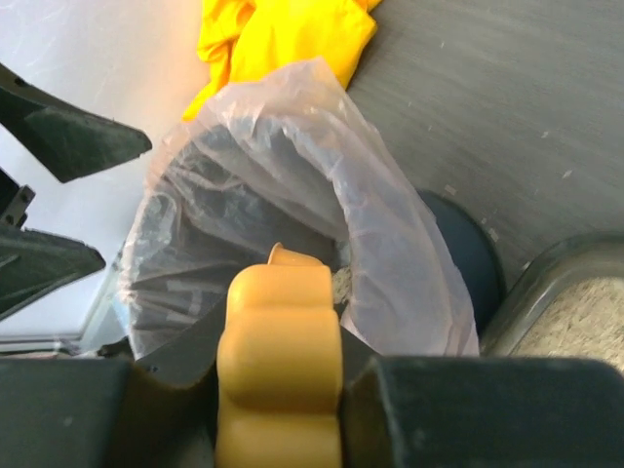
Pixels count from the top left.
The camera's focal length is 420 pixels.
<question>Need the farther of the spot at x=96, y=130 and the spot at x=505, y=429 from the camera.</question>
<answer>The spot at x=96, y=130</answer>
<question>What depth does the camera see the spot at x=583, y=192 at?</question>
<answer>Approximately 390 mm</answer>
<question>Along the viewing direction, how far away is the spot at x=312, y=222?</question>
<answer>Approximately 389 mm</answer>
